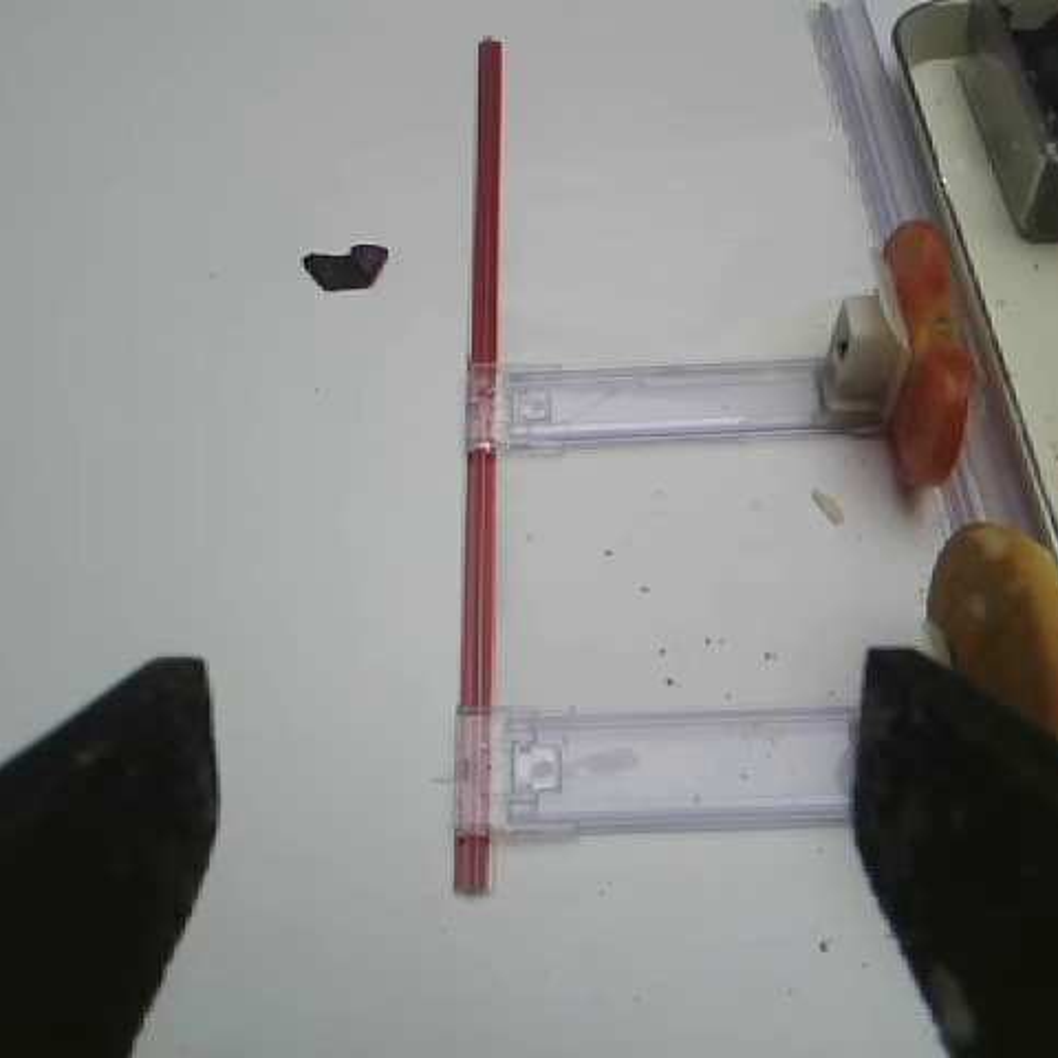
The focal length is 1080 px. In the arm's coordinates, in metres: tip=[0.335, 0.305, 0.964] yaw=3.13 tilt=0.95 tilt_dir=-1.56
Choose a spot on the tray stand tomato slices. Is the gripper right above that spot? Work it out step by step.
Tray stand tomato slices: at (920, 375)
Spot straight below the gripper: (550, 1002)
Offset right in the image ~ 0.123 m
Offset up in the image ~ 0.175 m
Image right, in the arm's axes = (cos(yaw), sin(yaw)) = (cos(3.13), sin(3.13)) = (-1.000, 0.012)
Image up, in the arm's axes = (-sin(yaw), cos(yaw)) = (-0.012, -1.000)
Move = offset right * image right + offset up * image up = 0.123 * (-1.000, 0.012) + 0.175 * (-0.012, -1.000) = (-0.125, -0.174) m
New position = tip + move = (0.335, 0.305) + (-0.125, -0.174) = (0.210, 0.131) m
Length of the move = sqrt((-0.125)**2 + (-0.174)**2) = 0.214 m
Lined up (within 0.02 m)? 0.214 >= 0.02, so no
